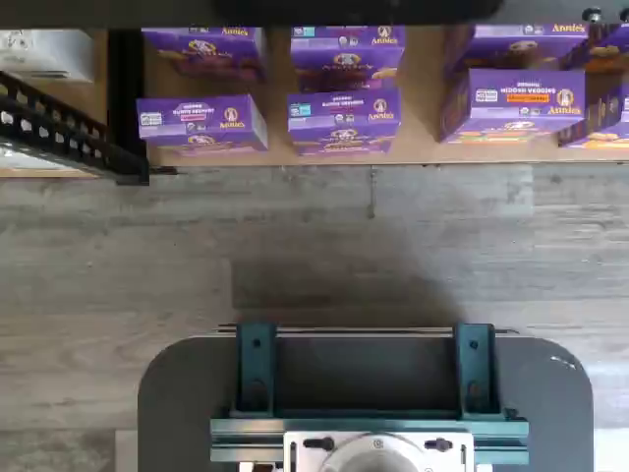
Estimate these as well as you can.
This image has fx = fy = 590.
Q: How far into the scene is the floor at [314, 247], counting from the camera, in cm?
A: 99.8
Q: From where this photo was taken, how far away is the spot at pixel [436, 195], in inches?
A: 39.0
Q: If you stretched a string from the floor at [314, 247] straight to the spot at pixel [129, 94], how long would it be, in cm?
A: 37.3
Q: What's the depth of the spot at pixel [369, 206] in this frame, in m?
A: 0.996
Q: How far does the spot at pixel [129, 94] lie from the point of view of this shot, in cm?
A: 88.5
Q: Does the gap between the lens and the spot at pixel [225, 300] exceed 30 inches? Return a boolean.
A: true
